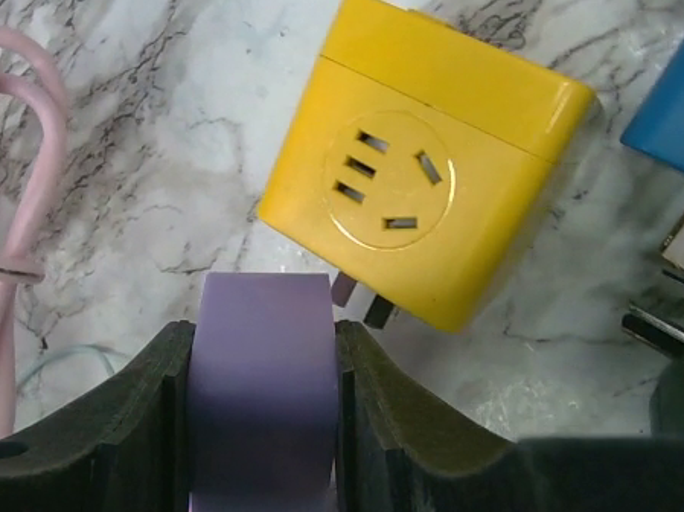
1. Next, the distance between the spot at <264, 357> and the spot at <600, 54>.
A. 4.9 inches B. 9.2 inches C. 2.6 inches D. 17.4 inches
A
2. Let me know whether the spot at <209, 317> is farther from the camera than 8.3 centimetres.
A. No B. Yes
B
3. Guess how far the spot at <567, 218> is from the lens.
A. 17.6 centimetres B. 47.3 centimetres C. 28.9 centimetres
A
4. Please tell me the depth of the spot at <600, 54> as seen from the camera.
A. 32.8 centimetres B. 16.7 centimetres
B
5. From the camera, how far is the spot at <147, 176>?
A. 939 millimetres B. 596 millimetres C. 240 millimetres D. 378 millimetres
C
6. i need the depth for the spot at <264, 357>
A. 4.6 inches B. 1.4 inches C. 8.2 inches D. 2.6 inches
A
